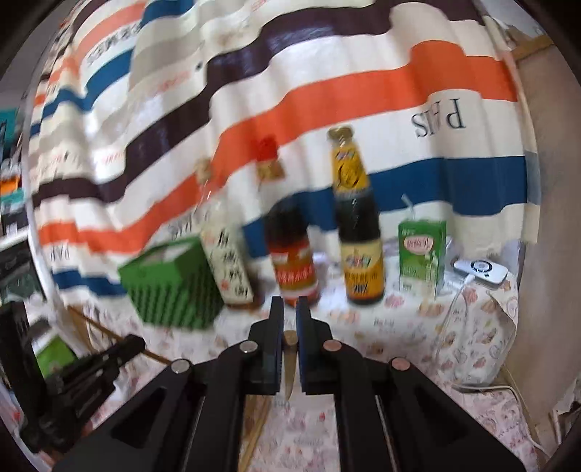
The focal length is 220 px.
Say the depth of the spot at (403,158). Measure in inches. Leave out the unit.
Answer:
10.3
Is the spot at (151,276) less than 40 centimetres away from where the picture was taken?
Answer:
yes
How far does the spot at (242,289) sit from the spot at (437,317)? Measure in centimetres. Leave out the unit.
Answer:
30.6
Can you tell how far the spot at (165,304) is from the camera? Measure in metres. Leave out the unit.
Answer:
0.323
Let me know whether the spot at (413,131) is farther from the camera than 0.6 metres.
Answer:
no
